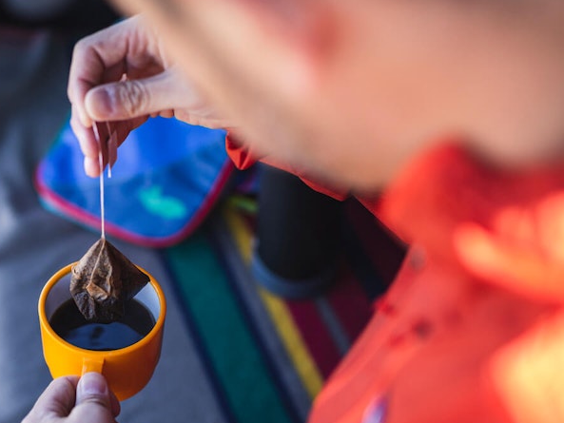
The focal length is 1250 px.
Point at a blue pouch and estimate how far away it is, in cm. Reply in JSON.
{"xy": [142, 182], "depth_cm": 123.4}
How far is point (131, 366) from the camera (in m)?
0.794
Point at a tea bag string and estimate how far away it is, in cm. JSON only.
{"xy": [102, 171], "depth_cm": 87.5}
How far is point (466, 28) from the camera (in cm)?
56.0
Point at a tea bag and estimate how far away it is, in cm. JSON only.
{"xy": [105, 282], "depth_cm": 82.0}
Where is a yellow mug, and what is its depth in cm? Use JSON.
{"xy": [107, 361], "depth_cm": 78.1}
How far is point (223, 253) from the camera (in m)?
1.192
